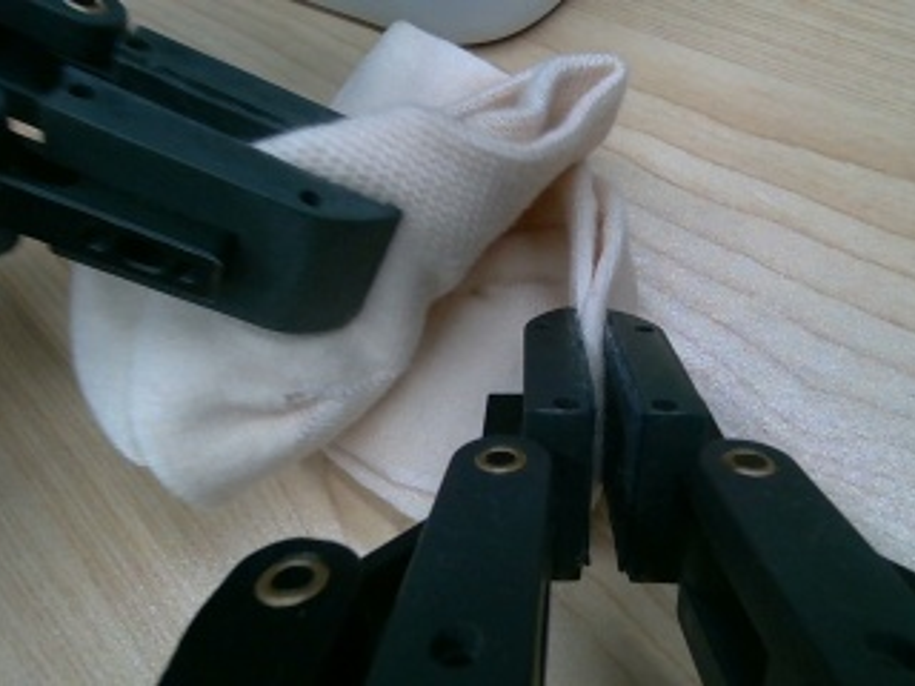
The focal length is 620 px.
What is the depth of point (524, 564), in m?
0.045
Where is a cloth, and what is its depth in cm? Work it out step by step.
Location: (224, 395)
Edges: (150, 464), (616, 112)
Apparent size = √((616 − 150)² + (464 − 112)²) = 584 px
True size ≈ 8.8 cm
Distance = focal length × true size ÷ apparent size = 620 × 8.8 ÷ 584 = 9.3 cm
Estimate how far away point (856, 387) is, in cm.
10.9
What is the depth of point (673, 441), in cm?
6.5
